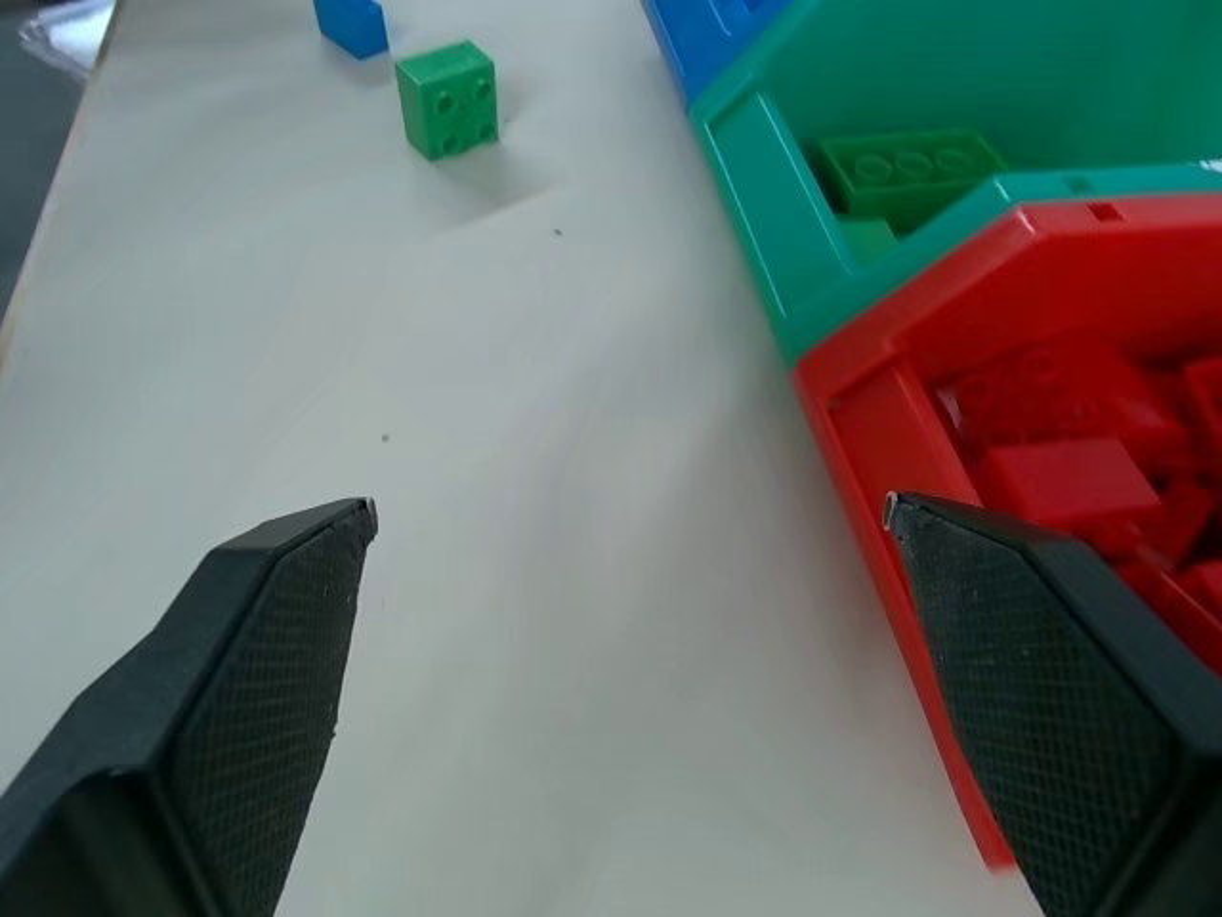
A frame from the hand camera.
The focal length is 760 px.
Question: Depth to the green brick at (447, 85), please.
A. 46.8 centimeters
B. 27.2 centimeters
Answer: B. 27.2 centimeters

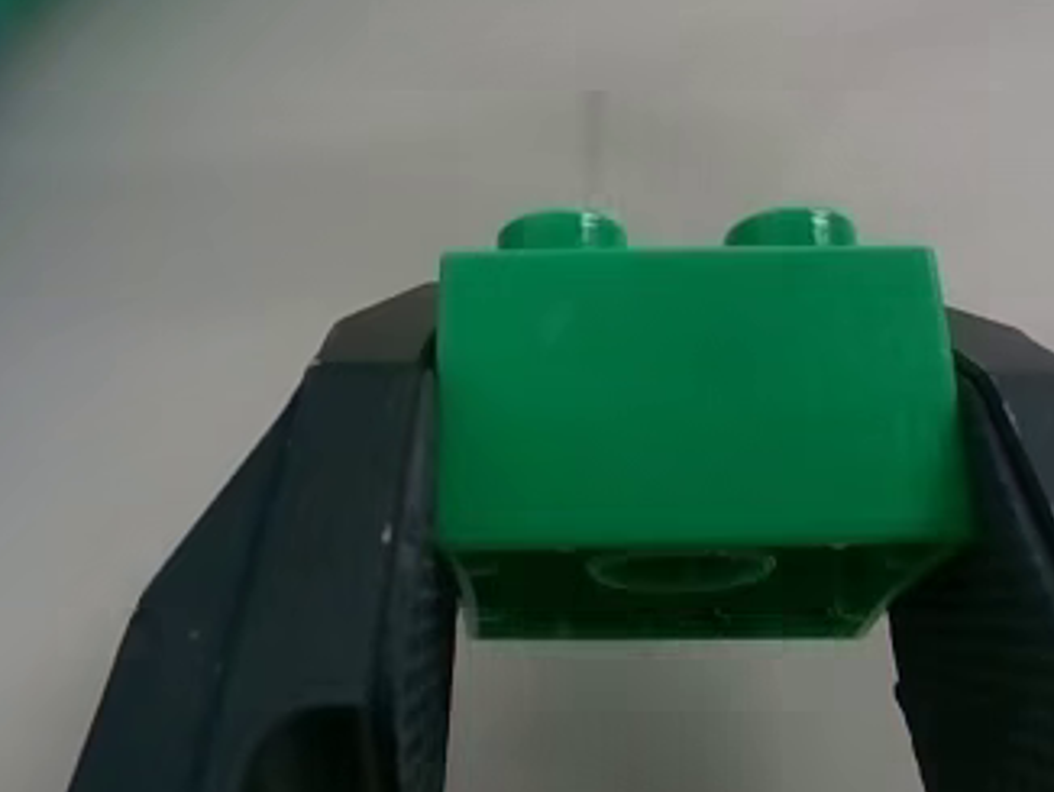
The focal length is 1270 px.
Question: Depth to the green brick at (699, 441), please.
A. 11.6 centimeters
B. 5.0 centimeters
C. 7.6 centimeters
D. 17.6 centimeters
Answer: C. 7.6 centimeters

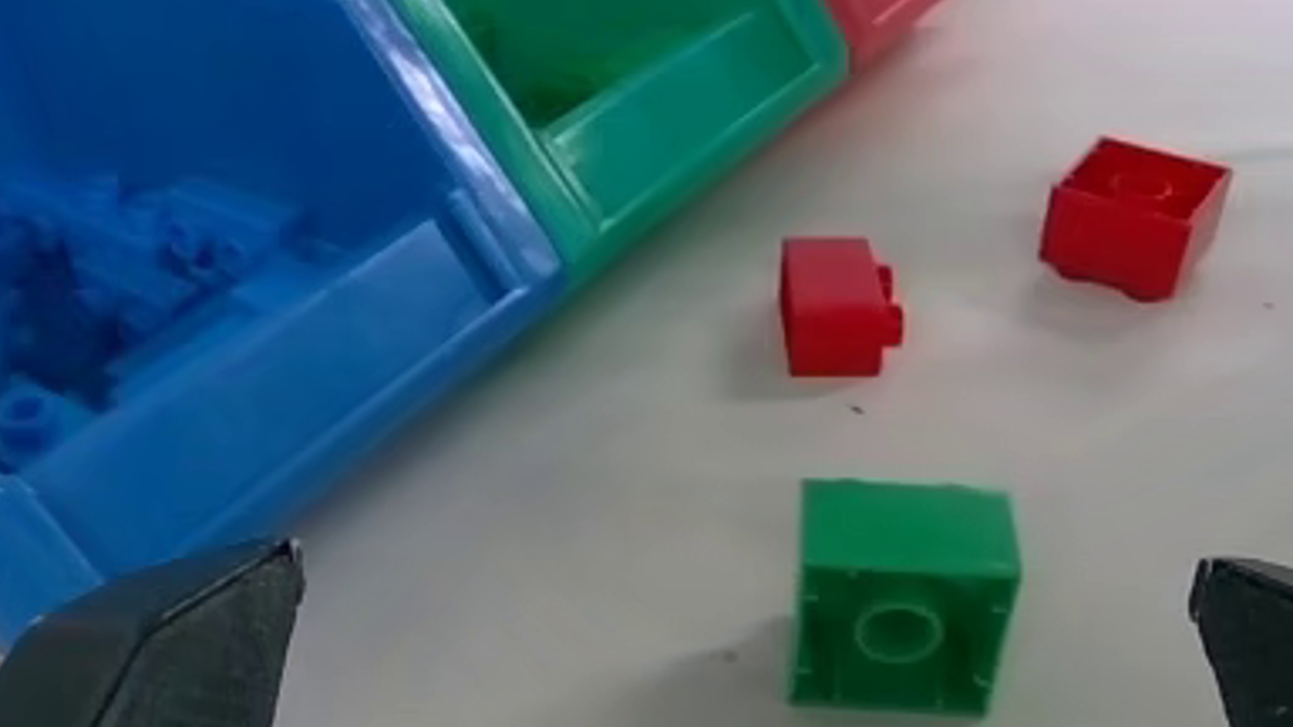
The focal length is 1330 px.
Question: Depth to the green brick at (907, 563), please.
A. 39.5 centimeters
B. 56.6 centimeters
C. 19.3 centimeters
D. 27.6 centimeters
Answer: C. 19.3 centimeters

